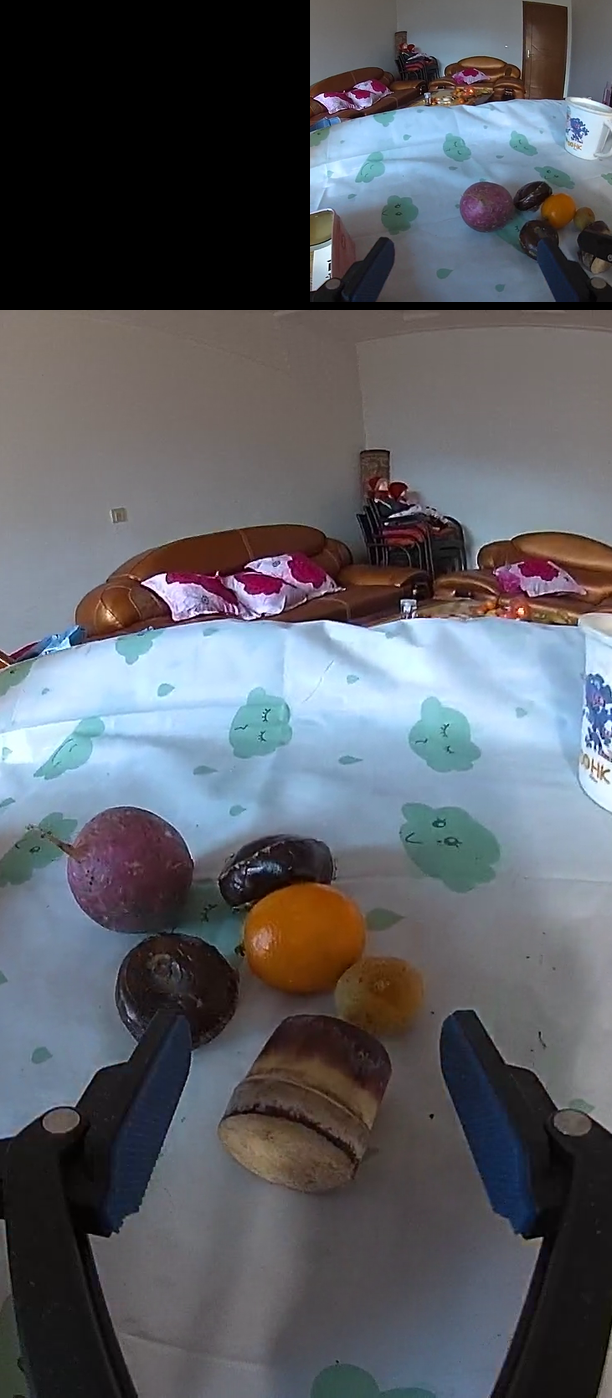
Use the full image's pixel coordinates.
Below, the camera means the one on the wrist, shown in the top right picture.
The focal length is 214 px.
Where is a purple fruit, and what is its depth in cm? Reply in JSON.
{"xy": [486, 206], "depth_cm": 18.8}
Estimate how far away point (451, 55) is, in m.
3.71
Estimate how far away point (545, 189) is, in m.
0.22
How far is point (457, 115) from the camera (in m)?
0.38
